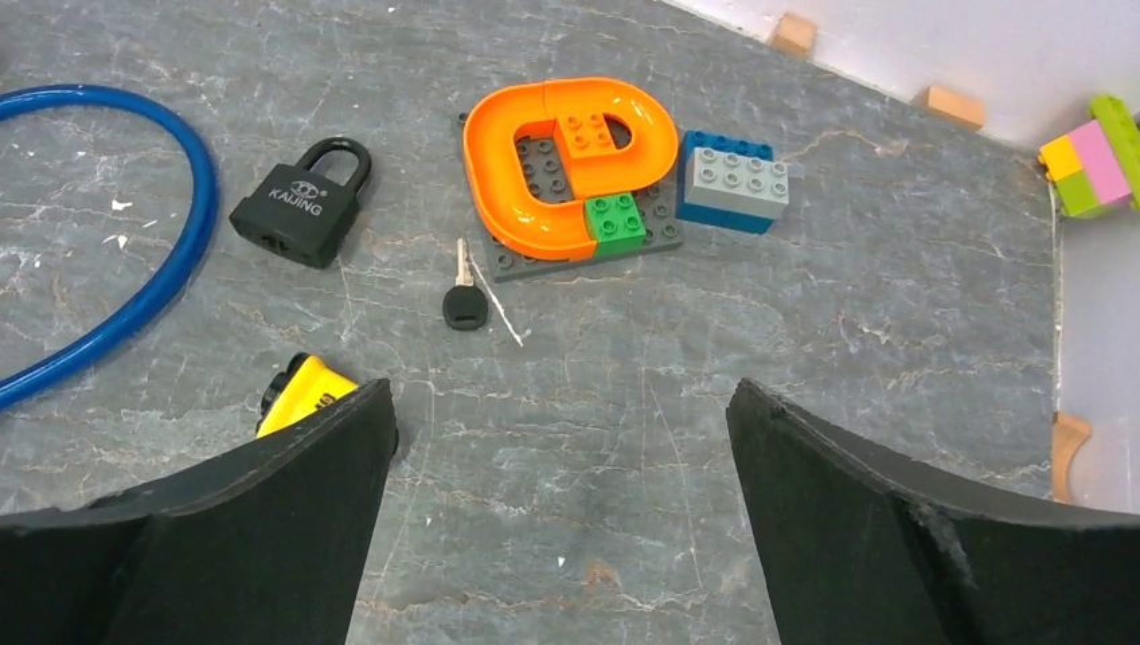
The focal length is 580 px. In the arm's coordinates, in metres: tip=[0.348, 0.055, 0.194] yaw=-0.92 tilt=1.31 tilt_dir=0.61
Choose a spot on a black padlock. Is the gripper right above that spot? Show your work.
Black padlock: at (295, 218)
Where the gripper would land: (511, 492)
Gap right in the image ~ -0.131 m
Gap up in the image ~ 0.144 m
Image right, in the arm's axes = (cos(yaw), sin(yaw)) = (cos(-0.92), sin(-0.92)) = (0.606, -0.796)
Image up, in the arm's axes = (-sin(yaw), cos(yaw)) = (0.796, 0.606)
Move = gap right * image right + gap up * image up = -0.131 * (0.606, -0.796) + 0.144 * (0.796, 0.606) = (0.035, 0.192) m
Target = tip + move = (0.348, 0.055) + (0.035, 0.192) = (0.383, 0.247) m
Distance to move = sqrt(0.035**2 + 0.192**2) = 0.195 m
Lined up (within 0.02 m)? 0.195 >= 0.02, so no
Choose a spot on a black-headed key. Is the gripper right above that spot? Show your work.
Black-headed key: at (464, 298)
Where the gripper would land: (511, 492)
Gap right in the image ~ -0.033 m
Gap up in the image ~ 0.110 m
Image right, in the arm's axes = (cos(yaw), sin(yaw)) = (cos(-0.92), sin(-0.92)) = (0.606, -0.796)
Image up, in the arm's axes = (-sin(yaw), cos(yaw)) = (0.796, 0.606)
Move = gap right * image right + gap up * image up = -0.033 * (0.606, -0.796) + 0.110 * (0.796, 0.606) = (0.068, 0.093) m
Target = tip + move = (0.348, 0.055) + (0.068, 0.093) = (0.416, 0.148) m
Distance to move = sqrt(0.068**2 + 0.093**2) = 0.115 m
Lined up (within 0.02 m)? 0.115 >= 0.02, so no
